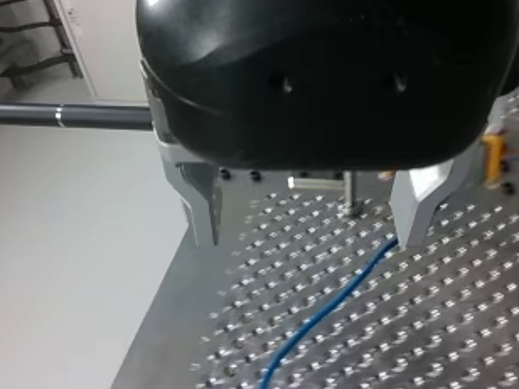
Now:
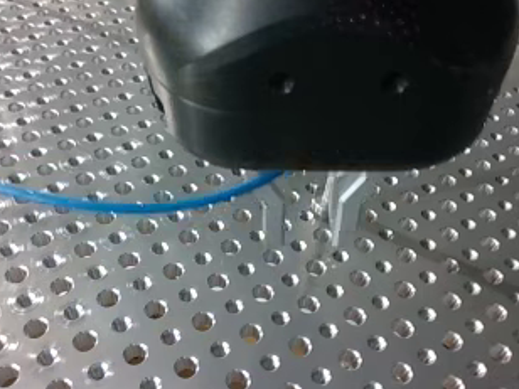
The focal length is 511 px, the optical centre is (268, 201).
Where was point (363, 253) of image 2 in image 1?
out of view
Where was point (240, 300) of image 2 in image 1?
out of view
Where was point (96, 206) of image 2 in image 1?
out of view
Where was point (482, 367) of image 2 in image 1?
out of view
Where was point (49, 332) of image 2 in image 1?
out of view
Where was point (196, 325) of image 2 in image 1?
out of view
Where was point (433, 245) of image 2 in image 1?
out of view
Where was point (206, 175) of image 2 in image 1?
out of view
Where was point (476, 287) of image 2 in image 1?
out of view
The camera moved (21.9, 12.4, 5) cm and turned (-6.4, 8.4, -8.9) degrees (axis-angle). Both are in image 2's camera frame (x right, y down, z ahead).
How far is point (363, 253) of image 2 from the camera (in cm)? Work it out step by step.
Match in image 1: out of view, so can't triangulate
Depth by eye ≈ 23.9 cm
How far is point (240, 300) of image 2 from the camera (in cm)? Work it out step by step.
Match in image 1: out of view, so can't triangulate
Depth by eye ≈ 21.5 cm
